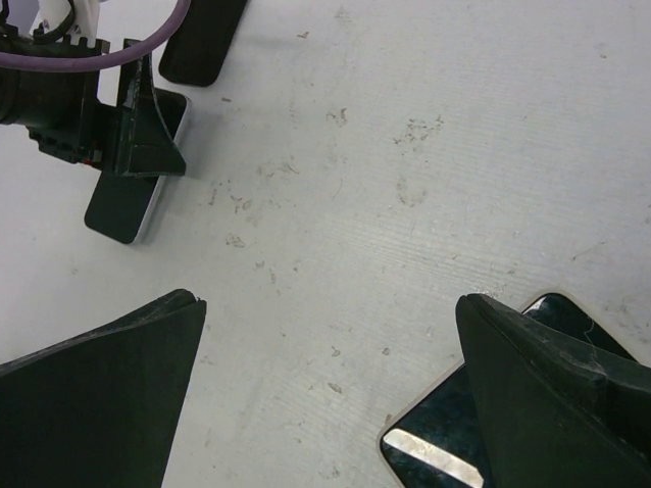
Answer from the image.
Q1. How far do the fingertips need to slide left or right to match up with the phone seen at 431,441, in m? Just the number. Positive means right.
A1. +0.062

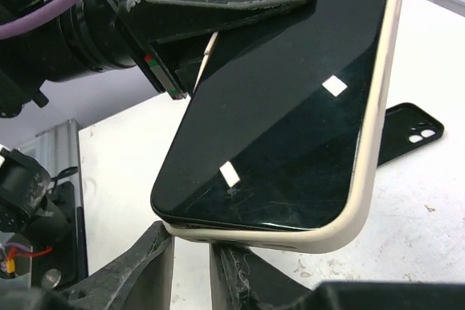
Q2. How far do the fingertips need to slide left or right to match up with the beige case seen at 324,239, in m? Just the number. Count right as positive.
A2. +0.035

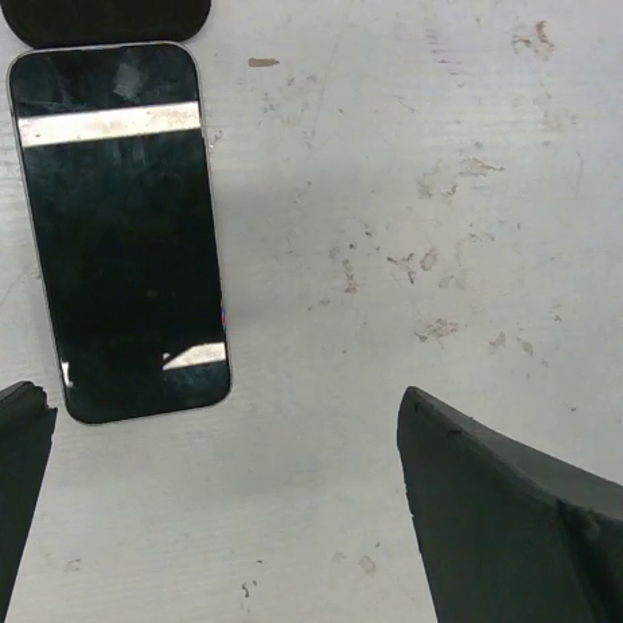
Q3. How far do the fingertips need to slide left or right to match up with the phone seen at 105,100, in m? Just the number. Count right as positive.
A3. -0.047

